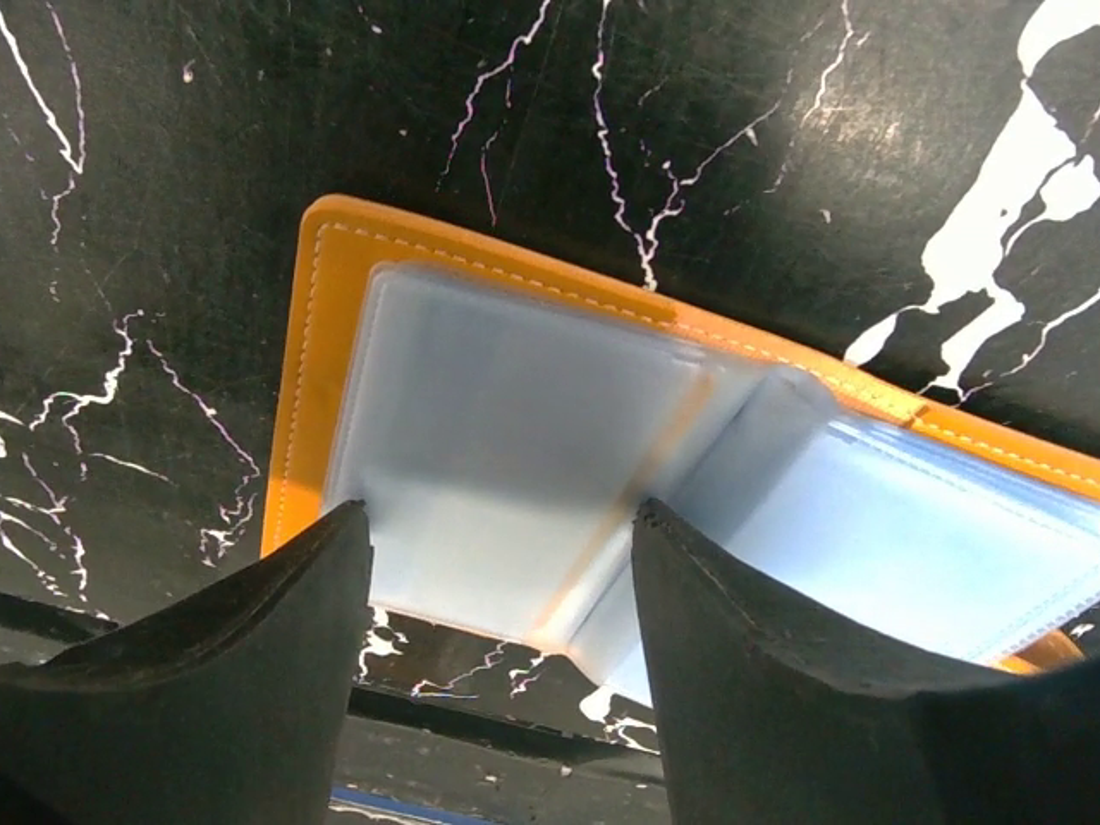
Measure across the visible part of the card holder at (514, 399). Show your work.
True size ≈ 15.2 cm
Opposite edges: (285, 365), (1036, 639)
Size in pixels = √((1036 - 285)² + (639 - 365)²) = 799 px
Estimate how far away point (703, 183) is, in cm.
10.4
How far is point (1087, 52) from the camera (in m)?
0.088
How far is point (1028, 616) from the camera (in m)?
0.139
